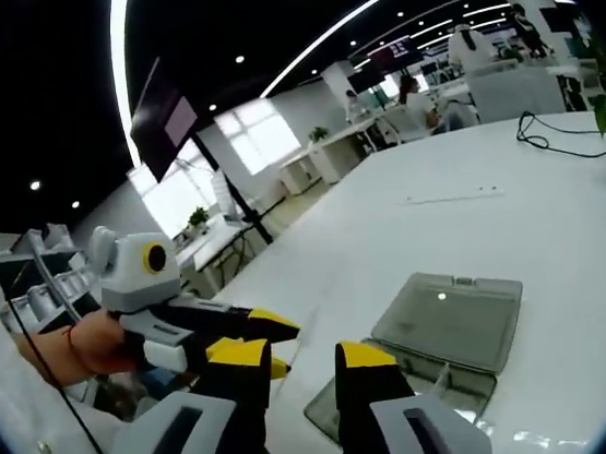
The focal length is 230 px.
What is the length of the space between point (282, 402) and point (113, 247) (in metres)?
0.29

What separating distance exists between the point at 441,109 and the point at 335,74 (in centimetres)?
400.1

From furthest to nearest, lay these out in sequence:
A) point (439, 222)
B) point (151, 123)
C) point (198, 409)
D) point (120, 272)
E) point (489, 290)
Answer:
point (151, 123), point (439, 222), point (489, 290), point (120, 272), point (198, 409)

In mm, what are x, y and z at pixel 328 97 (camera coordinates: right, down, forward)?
(731, -3820, 6023)

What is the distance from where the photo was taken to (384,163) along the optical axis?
37.28 inches

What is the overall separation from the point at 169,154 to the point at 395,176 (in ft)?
2.99

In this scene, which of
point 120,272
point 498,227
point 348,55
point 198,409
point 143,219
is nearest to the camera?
point 198,409

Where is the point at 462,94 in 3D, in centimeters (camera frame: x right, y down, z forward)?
(167.0, -143.3, 170.5)

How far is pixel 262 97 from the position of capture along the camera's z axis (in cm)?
522.7

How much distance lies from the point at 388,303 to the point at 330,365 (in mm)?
125

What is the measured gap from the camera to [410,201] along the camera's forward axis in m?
0.54

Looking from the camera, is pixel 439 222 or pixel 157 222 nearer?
pixel 439 222

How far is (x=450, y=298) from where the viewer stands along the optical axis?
232 mm

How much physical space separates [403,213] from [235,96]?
5406 millimetres

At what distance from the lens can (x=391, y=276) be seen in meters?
0.37

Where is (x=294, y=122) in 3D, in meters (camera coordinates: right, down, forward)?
(-0.225, -2.708, 5.567)

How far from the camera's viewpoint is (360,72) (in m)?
2.98

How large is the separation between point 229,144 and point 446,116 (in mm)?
4418

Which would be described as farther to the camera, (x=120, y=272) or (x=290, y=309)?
(x=290, y=309)

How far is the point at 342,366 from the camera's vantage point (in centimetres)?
8.0

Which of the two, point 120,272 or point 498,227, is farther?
point 498,227

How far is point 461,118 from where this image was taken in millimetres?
1753

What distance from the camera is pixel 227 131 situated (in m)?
4.83
